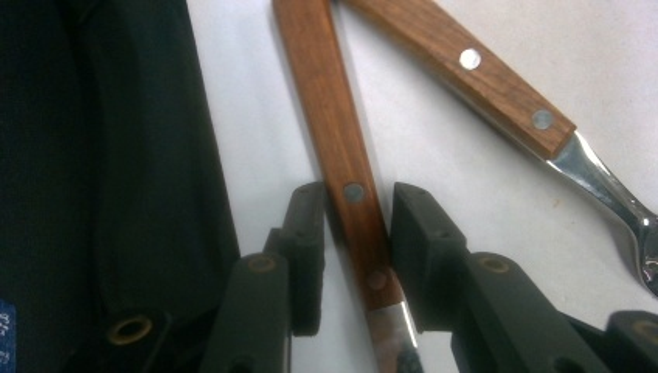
Depth to the wooden handle seen at (x=342, y=117), please. In mm, please. Tell me briefly.
106 mm.
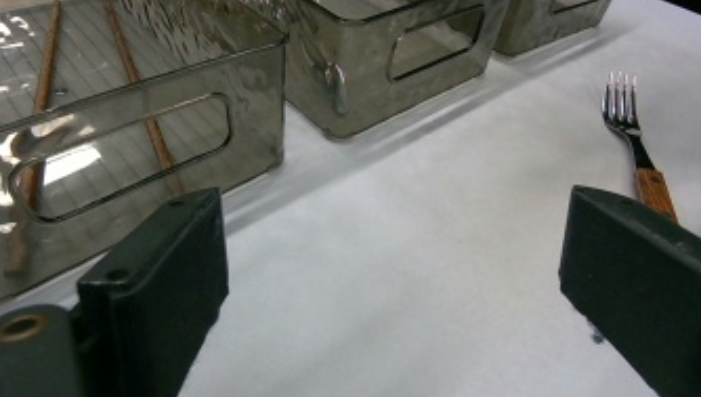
Depth to the fork seen at (x=632, y=139), please. In mm, please. Tell me briefly.
294 mm.
